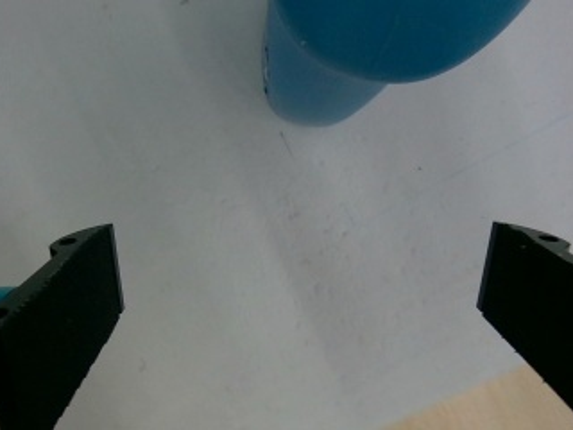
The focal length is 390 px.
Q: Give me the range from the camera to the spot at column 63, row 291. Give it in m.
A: 0.073 m
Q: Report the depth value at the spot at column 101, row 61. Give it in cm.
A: 19.9 cm
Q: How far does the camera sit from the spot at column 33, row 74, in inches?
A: 7.8 in
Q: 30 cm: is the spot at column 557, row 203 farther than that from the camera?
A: no
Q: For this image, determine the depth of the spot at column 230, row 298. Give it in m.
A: 0.224 m
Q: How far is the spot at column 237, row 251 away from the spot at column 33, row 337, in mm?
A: 157 mm
